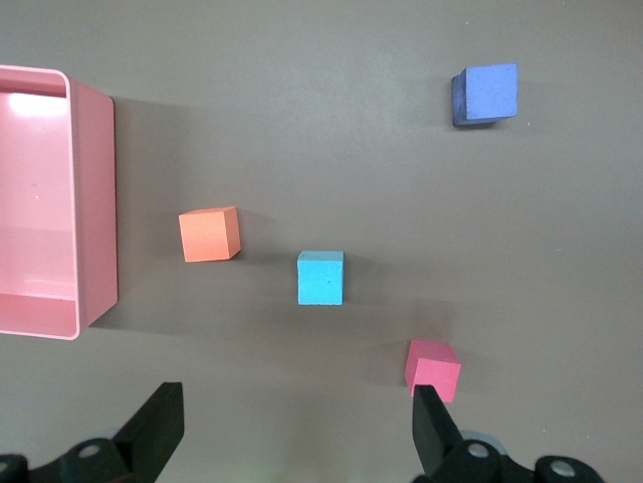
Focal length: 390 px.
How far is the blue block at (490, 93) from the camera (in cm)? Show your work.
True span ≈ 7.5 cm
Endpoints: (452, 97), (516, 91)
Span in pixels = √((516 − 452)² + (97 − 91)²) = 64 px
Distance from the camera = focal length × true span ÷ span in pixels = 390 × 7.5 ÷ 64 = 45.7 cm
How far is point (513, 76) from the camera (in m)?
0.45
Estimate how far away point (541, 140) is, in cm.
51.6
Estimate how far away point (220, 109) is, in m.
0.53
